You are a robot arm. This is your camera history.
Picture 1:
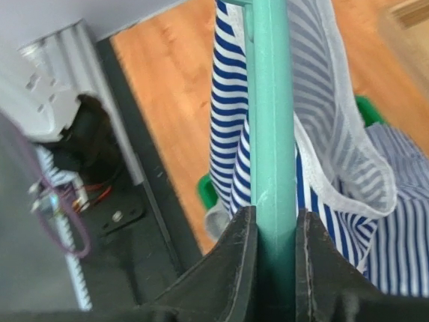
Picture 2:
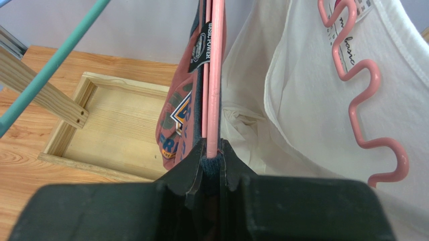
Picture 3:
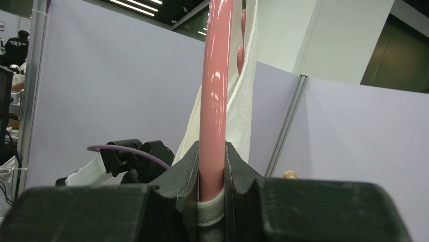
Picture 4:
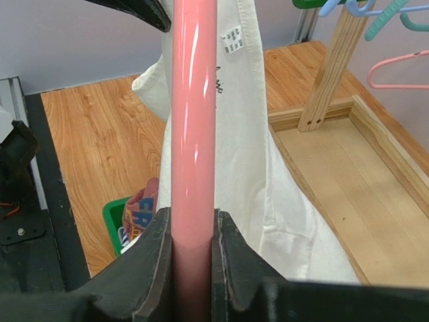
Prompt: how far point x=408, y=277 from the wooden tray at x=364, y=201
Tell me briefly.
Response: I'd say 14.9cm.

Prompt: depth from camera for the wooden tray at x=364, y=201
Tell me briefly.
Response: It's 76.2cm away.

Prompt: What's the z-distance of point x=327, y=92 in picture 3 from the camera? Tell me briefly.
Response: Its depth is about 89.8cm.

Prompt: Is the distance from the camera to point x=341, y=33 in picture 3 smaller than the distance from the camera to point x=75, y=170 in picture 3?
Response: Nope

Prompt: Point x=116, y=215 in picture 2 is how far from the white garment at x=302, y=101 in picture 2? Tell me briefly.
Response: About 21.9cm, straight-line.

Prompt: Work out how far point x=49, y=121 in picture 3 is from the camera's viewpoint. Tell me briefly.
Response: Maybe 72.1cm.

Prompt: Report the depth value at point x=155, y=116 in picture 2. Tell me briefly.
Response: Approximately 55.3cm.

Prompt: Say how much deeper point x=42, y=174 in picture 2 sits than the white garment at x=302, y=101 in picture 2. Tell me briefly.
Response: Around 29.0cm, I think.

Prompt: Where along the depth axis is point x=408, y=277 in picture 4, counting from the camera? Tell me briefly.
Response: The depth is 67.3cm.

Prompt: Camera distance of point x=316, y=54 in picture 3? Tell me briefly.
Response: It's roughly 167.4cm from the lens.

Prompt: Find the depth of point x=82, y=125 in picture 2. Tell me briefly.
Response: Roughly 54.5cm.

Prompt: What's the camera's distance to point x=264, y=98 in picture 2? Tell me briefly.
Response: Roughly 27.5cm from the viewpoint.

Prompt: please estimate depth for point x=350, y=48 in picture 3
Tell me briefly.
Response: Depth: 172.3cm.

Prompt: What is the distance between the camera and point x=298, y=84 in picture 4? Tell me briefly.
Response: Depth: 97.0cm.

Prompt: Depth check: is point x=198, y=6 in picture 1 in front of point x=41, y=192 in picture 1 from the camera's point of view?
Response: Nope

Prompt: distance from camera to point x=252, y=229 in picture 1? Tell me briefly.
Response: 11.9cm.

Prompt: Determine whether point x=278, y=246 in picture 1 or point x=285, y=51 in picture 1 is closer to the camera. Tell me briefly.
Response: Should be point x=278, y=246 in picture 1.

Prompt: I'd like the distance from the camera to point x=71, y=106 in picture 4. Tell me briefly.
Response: Looks like 84.0cm.

